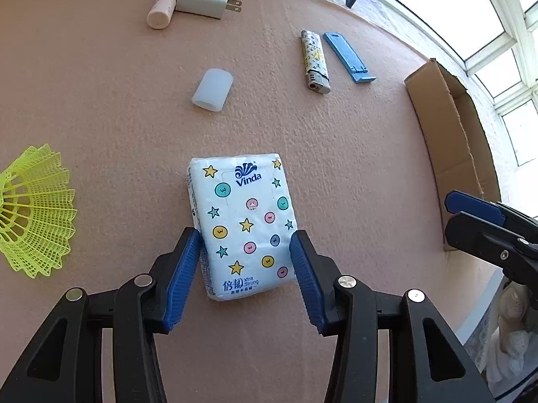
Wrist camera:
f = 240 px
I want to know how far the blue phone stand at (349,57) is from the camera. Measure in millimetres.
244
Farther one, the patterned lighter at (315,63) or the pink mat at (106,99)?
patterned lighter
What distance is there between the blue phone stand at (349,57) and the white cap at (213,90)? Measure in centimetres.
18.4
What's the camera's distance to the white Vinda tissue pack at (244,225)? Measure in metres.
0.118
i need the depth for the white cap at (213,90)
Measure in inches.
6.2
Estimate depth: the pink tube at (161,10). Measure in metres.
0.157
